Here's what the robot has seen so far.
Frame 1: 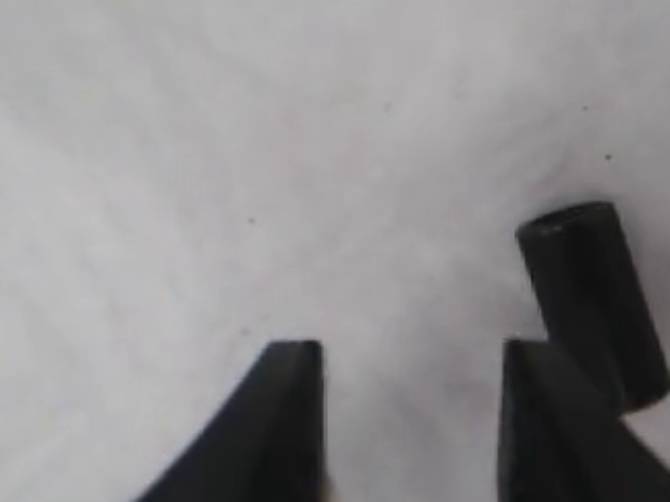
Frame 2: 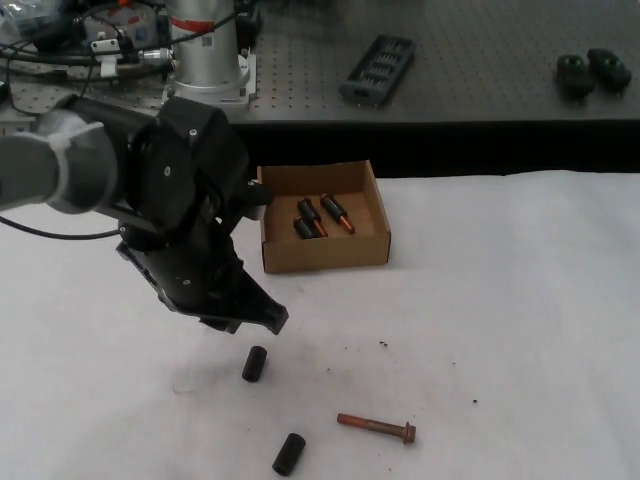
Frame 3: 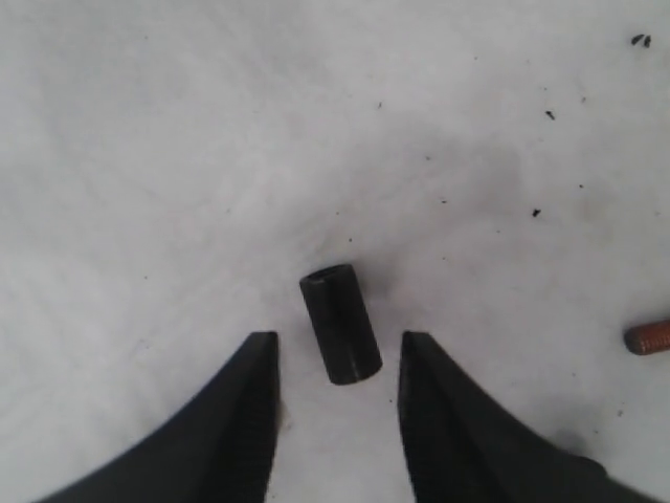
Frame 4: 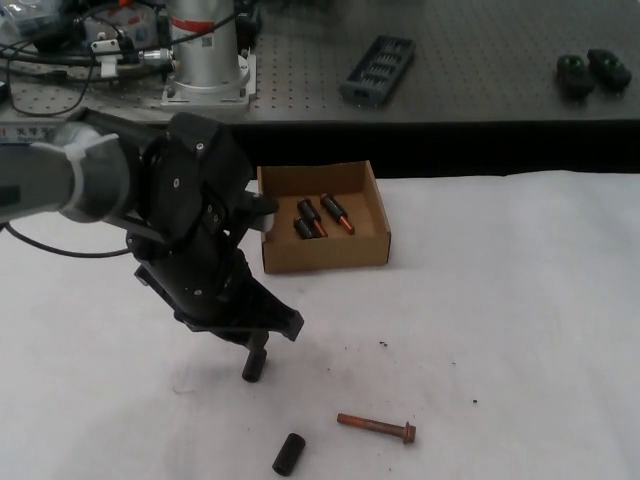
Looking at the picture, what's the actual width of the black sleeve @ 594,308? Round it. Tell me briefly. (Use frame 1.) Probably around 2 cm.
